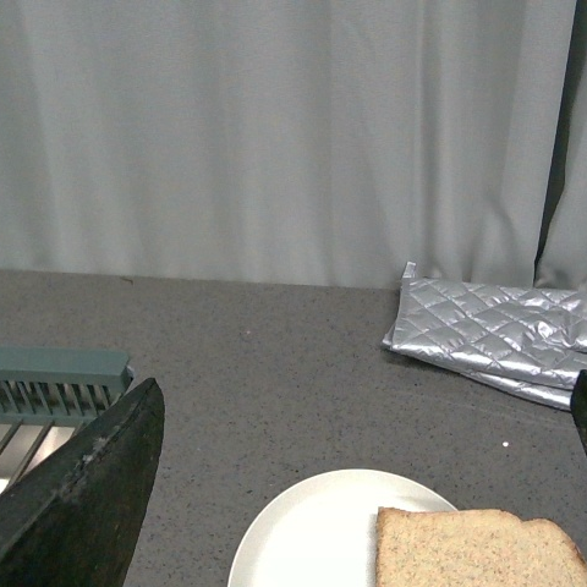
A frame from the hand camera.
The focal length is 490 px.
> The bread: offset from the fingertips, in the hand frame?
Right by 9.8 centimetres, then down by 24.2 centimetres, then forward by 12.5 centimetres.
